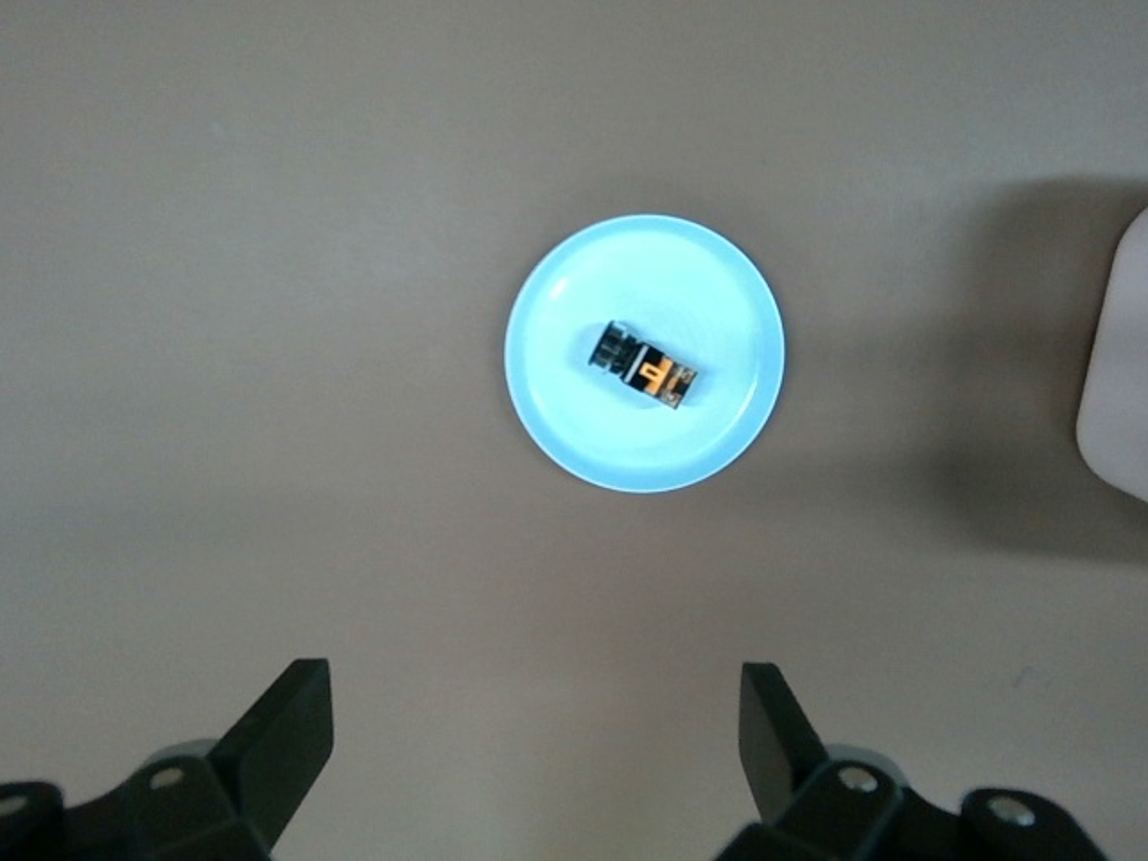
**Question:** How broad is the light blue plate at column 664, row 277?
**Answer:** 18.6 cm

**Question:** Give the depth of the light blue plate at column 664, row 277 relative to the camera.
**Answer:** 46.5 cm

